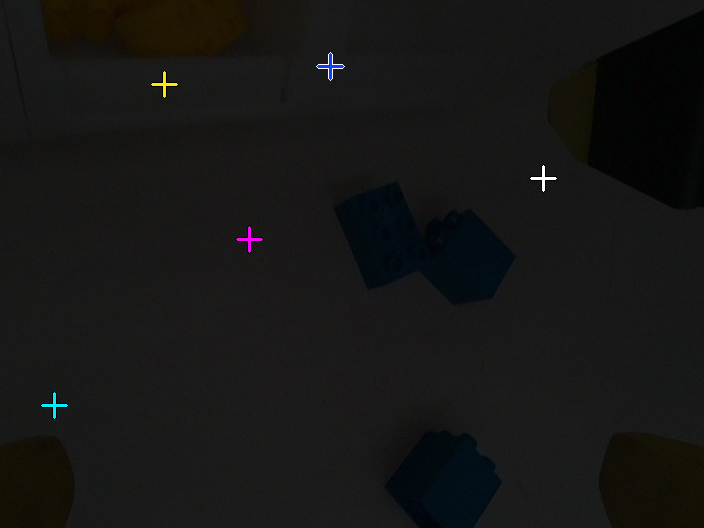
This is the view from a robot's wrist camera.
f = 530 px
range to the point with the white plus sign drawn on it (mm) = 363
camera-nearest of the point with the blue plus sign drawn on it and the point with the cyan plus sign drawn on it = point with the cyan plus sign drawn on it
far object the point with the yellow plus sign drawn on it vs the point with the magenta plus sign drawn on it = point with the magenta plus sign drawn on it
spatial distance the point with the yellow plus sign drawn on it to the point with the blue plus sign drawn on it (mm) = 75
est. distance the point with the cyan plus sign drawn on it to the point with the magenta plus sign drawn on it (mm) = 110
